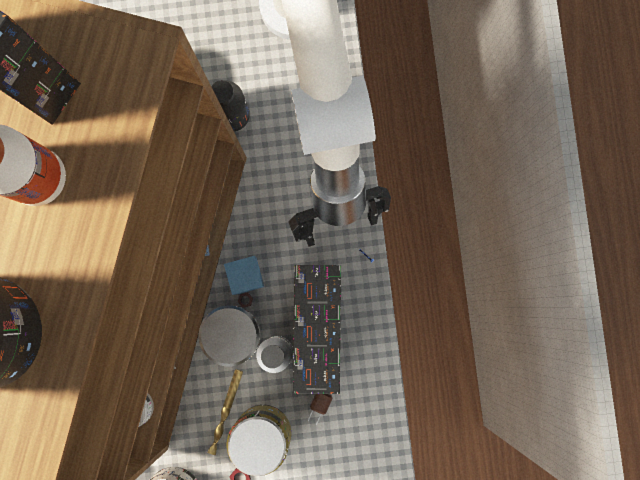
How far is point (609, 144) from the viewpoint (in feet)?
7.85

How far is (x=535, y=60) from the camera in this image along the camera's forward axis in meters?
1.42

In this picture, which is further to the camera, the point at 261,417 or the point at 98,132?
the point at 261,417

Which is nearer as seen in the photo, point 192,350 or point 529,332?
point 192,350

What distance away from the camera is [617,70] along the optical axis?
240.5 centimetres

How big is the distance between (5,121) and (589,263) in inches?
31.80

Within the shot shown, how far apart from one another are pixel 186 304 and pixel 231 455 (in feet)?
0.66

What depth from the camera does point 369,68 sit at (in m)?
2.41

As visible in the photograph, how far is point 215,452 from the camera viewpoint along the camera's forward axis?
1435mm

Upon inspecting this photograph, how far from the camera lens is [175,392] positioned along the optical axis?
4.720ft

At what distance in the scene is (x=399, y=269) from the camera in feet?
7.79

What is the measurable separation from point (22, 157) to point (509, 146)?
43.97 inches

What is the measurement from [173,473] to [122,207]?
0.69 meters

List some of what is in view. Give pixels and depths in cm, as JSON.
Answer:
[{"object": "can", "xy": [229, 335], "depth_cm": 141.8}, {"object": "block", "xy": [244, 275], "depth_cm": 141.5}]

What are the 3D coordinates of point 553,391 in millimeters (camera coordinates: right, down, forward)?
(358, 232, 1563)

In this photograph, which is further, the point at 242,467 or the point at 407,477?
the point at 407,477

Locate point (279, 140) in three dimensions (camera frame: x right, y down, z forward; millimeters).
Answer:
(-58, -144, 1472)

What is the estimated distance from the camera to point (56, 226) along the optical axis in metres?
0.78
